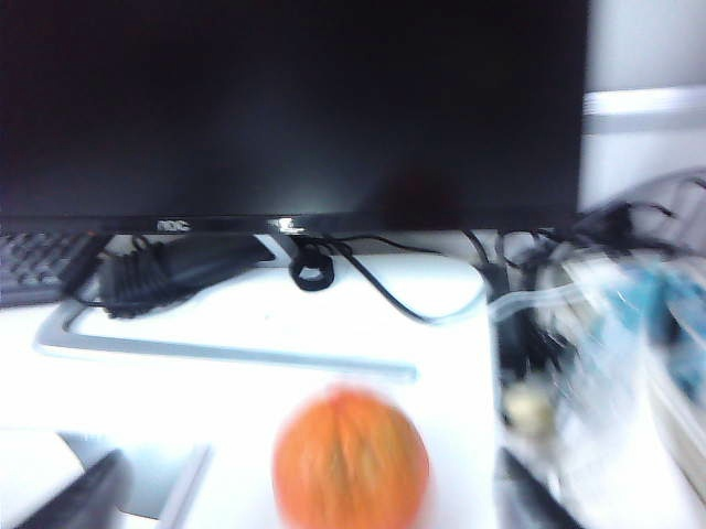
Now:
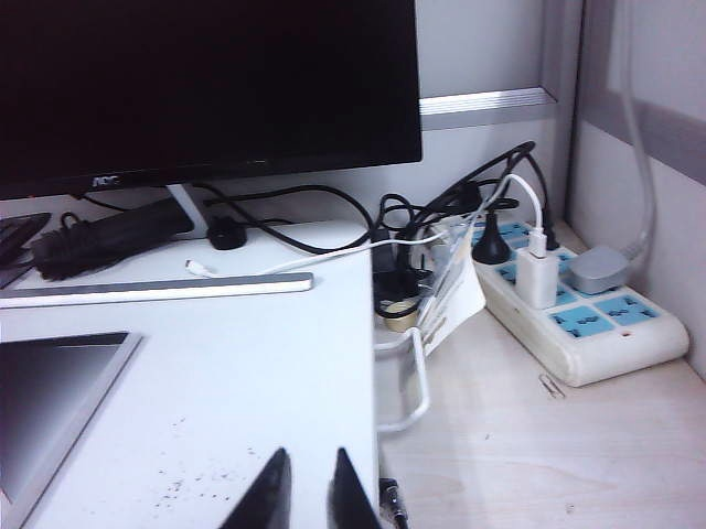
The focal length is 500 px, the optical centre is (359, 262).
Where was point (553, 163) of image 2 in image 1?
out of view
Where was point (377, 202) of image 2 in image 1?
hidden
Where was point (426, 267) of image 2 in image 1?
[557, 330]
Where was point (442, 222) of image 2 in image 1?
[580, 261]
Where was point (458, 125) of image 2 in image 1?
[614, 129]
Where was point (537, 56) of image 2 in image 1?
out of view
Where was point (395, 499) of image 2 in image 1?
out of view
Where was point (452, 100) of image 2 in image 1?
[610, 96]
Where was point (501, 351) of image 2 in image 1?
[665, 494]
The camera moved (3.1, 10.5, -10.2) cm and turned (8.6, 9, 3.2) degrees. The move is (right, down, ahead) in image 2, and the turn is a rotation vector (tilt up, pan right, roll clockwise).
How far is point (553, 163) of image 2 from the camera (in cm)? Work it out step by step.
In image 1: out of view, so can't triangulate
Depth by eye ≈ 60.2 cm
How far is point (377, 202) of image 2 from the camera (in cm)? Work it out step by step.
In image 1: hidden, so can't triangulate
Depth by eye ≈ 62.2 cm
